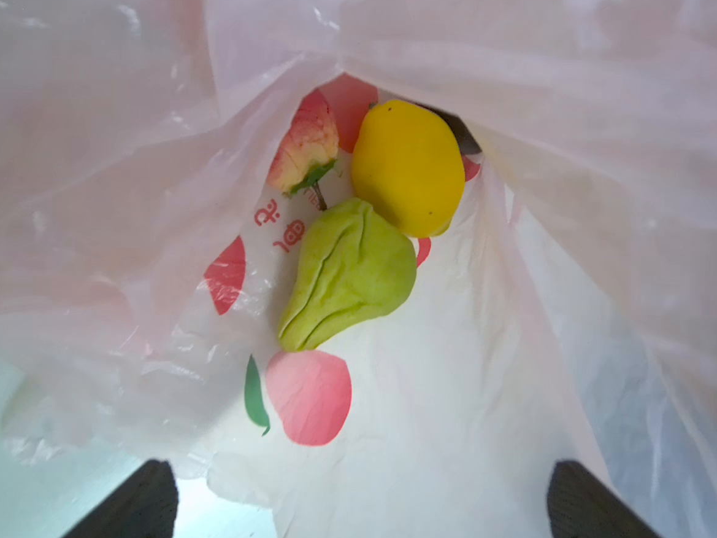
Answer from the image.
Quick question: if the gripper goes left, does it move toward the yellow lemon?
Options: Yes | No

No

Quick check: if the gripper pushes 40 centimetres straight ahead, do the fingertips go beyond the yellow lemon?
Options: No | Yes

Yes

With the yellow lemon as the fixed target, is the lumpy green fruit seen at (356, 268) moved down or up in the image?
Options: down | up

up

